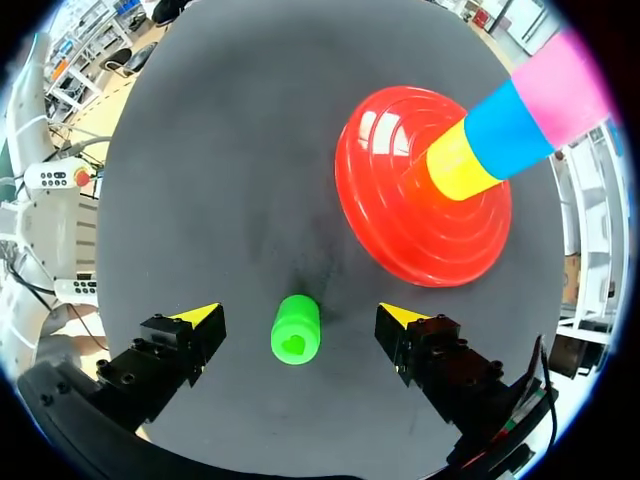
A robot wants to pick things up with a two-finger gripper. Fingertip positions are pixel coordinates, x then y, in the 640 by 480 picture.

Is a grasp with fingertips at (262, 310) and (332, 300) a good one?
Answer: Yes

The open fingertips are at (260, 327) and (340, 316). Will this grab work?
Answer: Yes

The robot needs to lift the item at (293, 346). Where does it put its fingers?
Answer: [[260, 312], [336, 329]]

